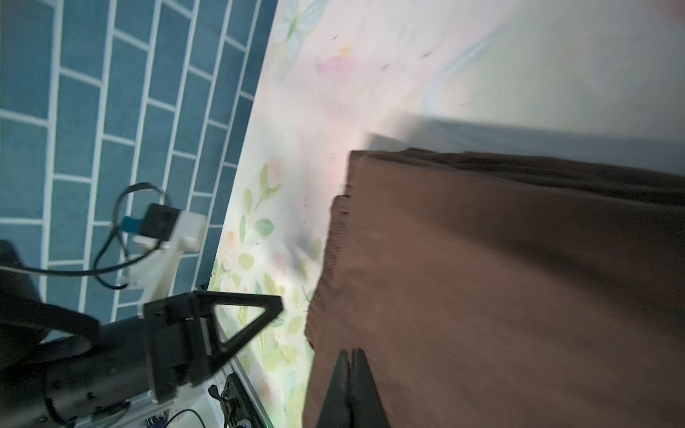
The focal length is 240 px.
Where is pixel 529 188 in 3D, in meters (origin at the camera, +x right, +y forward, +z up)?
(0.103, 0.136, 0.017)

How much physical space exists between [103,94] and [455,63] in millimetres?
431

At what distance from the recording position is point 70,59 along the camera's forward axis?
29.0 cm

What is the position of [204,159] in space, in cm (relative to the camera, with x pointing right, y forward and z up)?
(-25.3, 43.1, 10.2)

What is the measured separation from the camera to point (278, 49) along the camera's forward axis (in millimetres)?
357

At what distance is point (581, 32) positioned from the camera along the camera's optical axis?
0.150m

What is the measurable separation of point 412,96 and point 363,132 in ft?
0.188

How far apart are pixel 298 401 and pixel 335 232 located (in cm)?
21.6

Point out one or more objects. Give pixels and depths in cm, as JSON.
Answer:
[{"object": "flat cloth", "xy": [500, 277], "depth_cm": 14.1}]

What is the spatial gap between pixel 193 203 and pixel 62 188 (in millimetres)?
160

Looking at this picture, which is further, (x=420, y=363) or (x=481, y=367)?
(x=420, y=363)

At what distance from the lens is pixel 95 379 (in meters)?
0.150

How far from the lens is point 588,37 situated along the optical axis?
0.485 ft

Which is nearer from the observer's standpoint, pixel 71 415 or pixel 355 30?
pixel 71 415

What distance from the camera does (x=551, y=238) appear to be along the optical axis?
12.9 centimetres

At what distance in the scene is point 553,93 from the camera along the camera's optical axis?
15.7 centimetres

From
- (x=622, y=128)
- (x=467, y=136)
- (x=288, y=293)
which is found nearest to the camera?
(x=622, y=128)

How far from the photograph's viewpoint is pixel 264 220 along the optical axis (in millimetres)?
365
